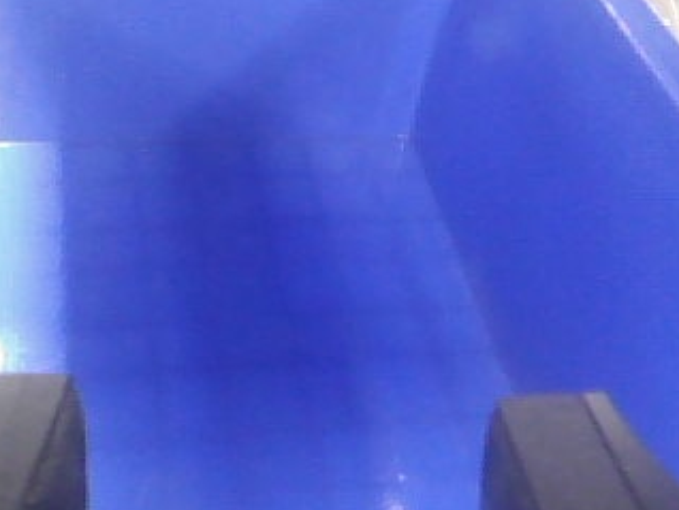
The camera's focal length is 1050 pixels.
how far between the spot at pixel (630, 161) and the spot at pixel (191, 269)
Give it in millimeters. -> 204 millimeters
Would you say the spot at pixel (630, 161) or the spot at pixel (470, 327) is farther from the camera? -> the spot at pixel (470, 327)
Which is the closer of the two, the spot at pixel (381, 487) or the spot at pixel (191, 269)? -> the spot at pixel (381, 487)
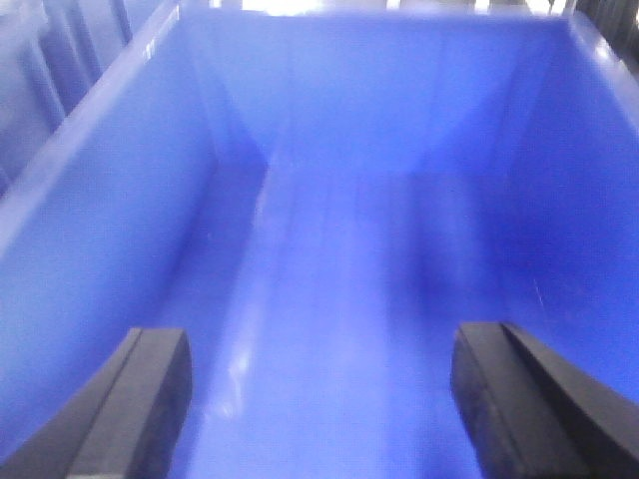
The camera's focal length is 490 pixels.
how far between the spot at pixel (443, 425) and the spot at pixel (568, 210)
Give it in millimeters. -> 183 millimeters
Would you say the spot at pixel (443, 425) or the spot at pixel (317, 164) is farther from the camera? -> the spot at pixel (317, 164)
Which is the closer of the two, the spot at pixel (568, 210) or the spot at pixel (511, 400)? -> the spot at pixel (511, 400)
